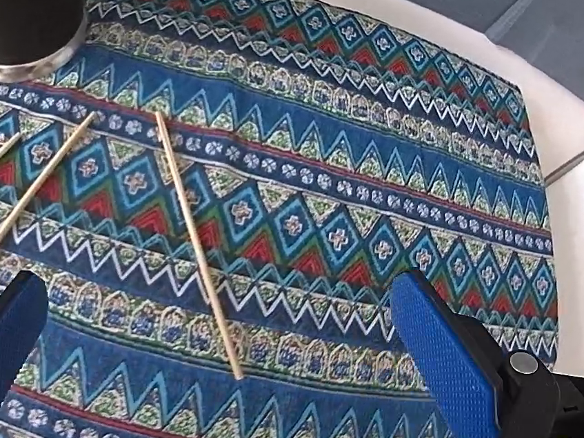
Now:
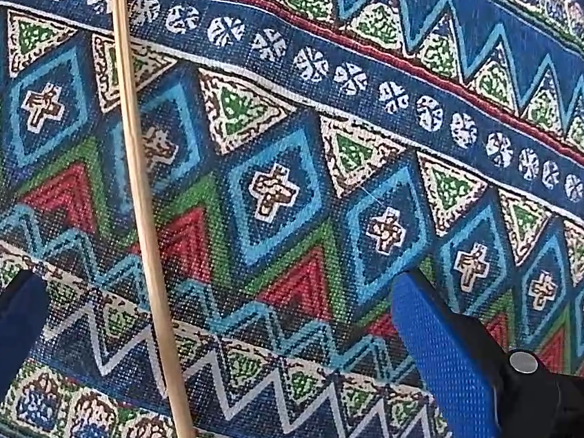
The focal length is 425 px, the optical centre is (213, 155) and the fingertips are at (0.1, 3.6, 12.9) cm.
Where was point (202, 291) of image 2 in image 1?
[217, 253]
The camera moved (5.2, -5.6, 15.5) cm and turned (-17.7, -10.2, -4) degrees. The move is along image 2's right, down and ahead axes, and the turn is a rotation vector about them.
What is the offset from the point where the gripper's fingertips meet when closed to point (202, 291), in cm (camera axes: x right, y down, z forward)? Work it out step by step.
Same point in image 1: (217, 253)
Lens distortion: small
Without the rotation = (217, 253) rotated by (17.7, 10.2, 4) degrees = (291, 123)
Shift in y = 123 - 291 = -168 px
Pixels from centre = 123 - 155 = -32 px
Depth = (focal length * move down - pixels from centre * move ahead) / shift = (425 * (-5.6) - (-32) * 15.5) / (-168) = (-2380 - (-496)) / (-168) = -1884 / (-168) = 11.2 cm
Right of the camera = (x - centre x) * depth / focal length = (202 - 213) * 11.2 / 425 = -0.3 cm
Down from the camera = (y - centre y) * depth / focal length = (291 - 155) * 11.2 / 425 = 3.6 cm
Offset = (right, down, depth) - fingertips = (-0.3, 3.6, 11.2) - (0.1, 3.6, 12.9) = (-0.4, 0.0, -1.7) cm
Between the fingers? yes
